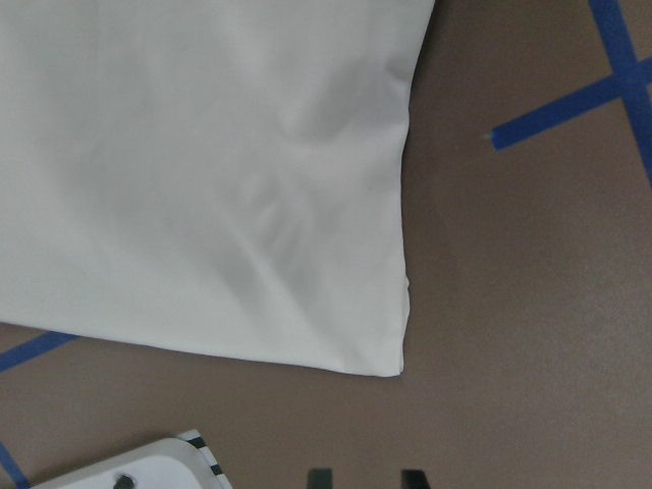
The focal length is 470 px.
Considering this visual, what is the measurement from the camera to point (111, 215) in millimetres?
236

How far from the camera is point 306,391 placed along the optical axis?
0.248m

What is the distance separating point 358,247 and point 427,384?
0.079 m

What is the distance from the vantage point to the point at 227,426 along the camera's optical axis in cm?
25.9

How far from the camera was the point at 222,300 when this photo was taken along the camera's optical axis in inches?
9.40

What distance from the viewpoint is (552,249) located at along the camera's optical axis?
21.3 centimetres

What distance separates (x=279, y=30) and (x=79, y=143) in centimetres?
11.2

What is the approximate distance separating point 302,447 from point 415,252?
125 millimetres

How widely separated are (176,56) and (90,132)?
2.27 inches

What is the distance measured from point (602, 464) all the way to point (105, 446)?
270 mm

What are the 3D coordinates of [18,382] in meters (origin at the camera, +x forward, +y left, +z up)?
(0.271, 0.178, -0.081)

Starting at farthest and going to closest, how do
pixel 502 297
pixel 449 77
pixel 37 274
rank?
pixel 37 274
pixel 502 297
pixel 449 77

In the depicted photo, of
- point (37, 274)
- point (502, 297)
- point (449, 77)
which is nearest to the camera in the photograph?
point (449, 77)

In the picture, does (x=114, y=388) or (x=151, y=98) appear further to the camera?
(x=114, y=388)

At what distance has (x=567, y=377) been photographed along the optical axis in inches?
8.93

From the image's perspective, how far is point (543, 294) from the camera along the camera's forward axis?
0.219m

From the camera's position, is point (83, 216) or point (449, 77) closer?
point (449, 77)

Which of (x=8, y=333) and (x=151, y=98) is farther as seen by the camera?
(x=8, y=333)

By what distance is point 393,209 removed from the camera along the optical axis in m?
0.218

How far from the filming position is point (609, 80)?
0.635 ft

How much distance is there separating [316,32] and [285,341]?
0.147 metres

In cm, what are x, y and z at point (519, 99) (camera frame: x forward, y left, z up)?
(20.0, -8.1, 6.1)

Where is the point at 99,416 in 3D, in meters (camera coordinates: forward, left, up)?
(0.269, 0.130, -0.099)
